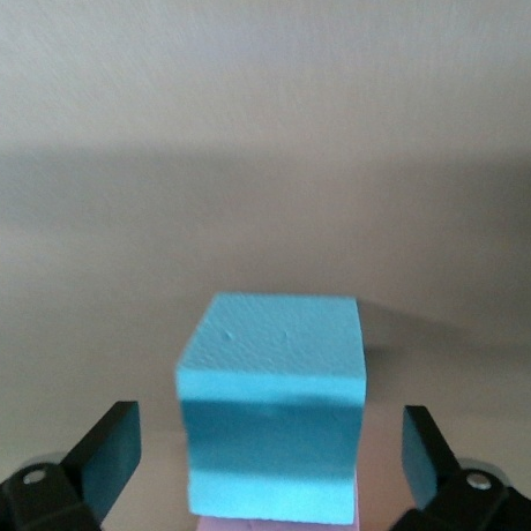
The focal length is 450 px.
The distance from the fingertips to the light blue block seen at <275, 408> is 2.9cm.
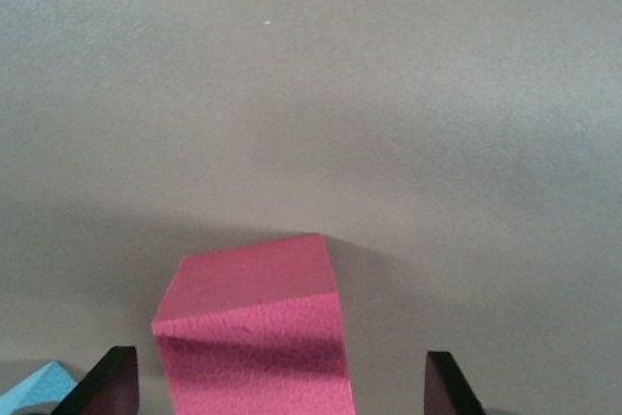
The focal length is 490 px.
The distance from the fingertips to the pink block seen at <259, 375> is 1.0cm.
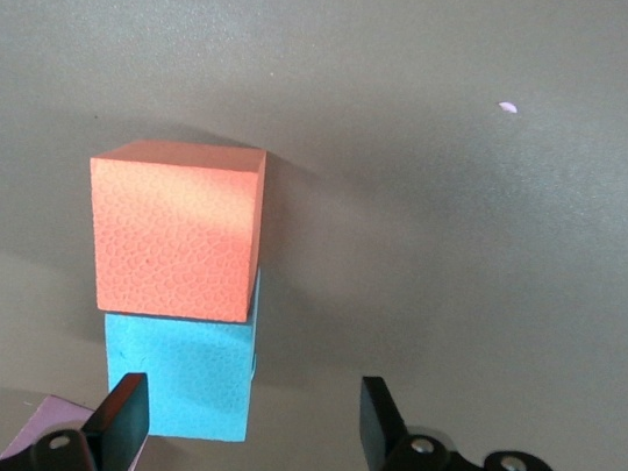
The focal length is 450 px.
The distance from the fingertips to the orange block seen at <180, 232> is 6.9cm.
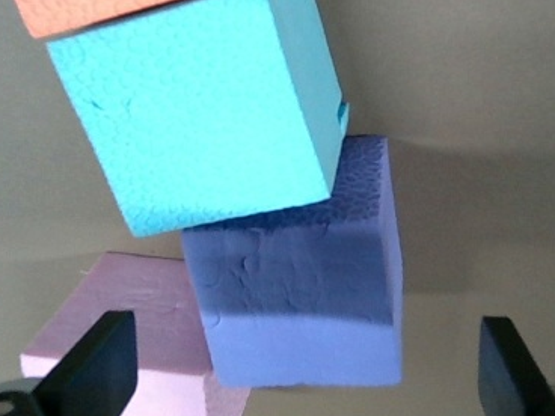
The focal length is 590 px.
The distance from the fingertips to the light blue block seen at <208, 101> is 7.4cm.
